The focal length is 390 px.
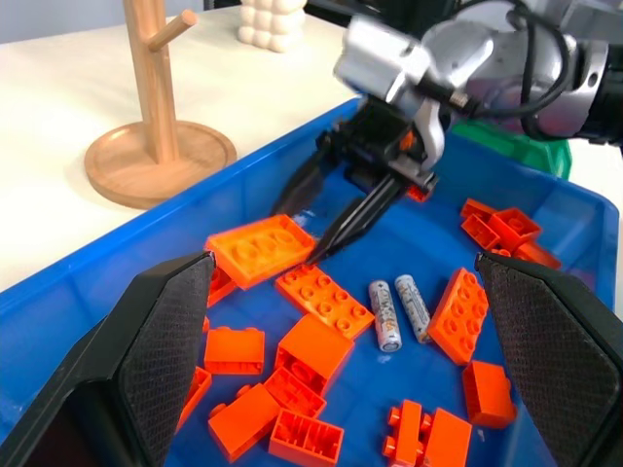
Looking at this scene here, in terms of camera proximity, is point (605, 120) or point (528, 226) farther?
point (528, 226)

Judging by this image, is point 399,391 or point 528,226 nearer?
point 399,391

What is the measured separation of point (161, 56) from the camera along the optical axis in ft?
0.874

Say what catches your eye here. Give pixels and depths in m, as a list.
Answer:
- batteries [385, 317]: 0.232 m

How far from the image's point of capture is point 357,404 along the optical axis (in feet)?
0.661

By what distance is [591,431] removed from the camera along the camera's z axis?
61mm

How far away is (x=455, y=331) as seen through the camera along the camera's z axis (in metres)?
0.224

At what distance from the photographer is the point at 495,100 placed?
236 mm

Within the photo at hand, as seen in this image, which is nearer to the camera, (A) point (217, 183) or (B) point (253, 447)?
(B) point (253, 447)

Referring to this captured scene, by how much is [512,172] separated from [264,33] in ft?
1.509

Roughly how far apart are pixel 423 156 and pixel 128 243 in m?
0.182

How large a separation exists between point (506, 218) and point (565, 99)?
0.110 m

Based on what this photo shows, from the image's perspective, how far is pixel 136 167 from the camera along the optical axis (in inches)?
12.76

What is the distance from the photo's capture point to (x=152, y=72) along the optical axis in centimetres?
27.6

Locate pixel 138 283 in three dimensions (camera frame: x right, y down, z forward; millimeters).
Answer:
(-34, 10, 74)

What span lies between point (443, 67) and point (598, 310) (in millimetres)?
198

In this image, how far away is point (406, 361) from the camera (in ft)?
0.732

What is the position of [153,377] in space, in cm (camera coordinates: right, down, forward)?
(-2.7, 2.5, 6.5)
